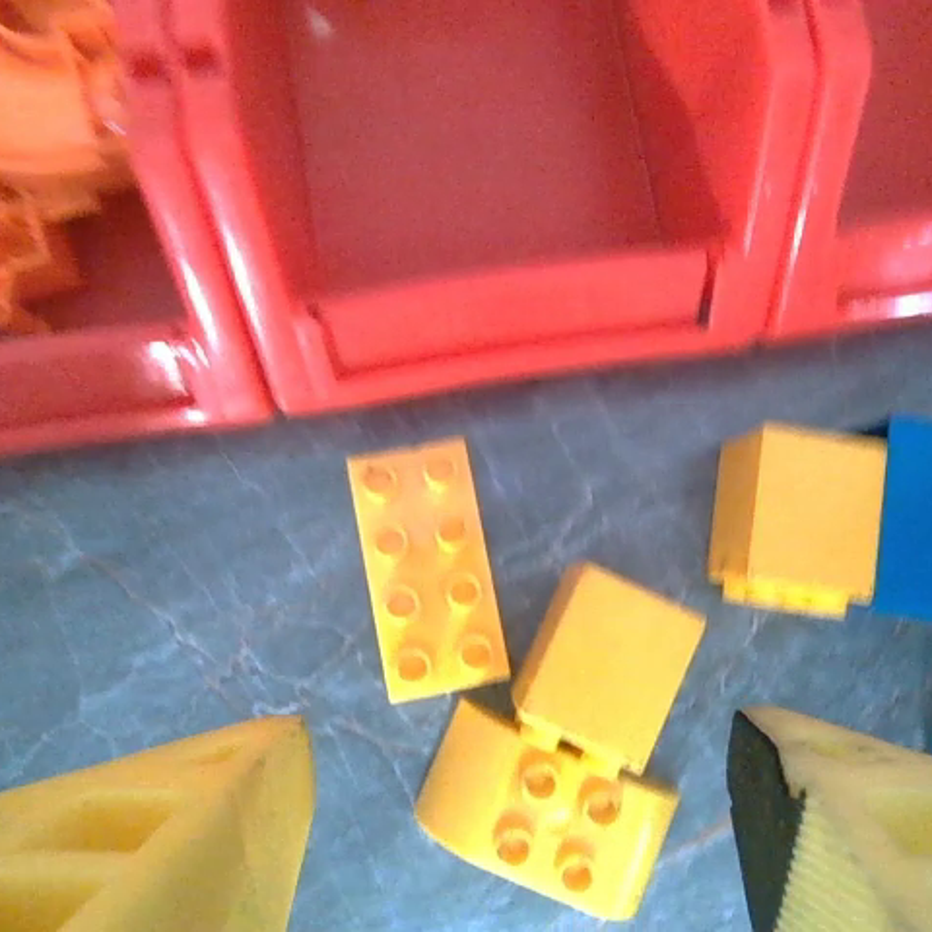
Q1. If this photo were rotated 180 degrees, which would then sit nearer the top edge, the rounded brick @ (542, 822) or the flat brick @ (428, 567)?
A1. The rounded brick.

Q2. If someone looked at this image through the back of the sheet, on which side of the cube @ (612, 657) would they see the flat brick @ (428, 567), right or left?
A2. Right.

Q3. Seen from the camera, which direction should I sweep my arm to get from the flat brick @ (428, 567) over to the cube @ (612, 657): left or right?
A3. Right.

Q4. In a coordinate system for this image where y increases upward, would the rounded brick @ (542, 822) get a lower y value than the cube @ (612, 657)?
A4. Yes.

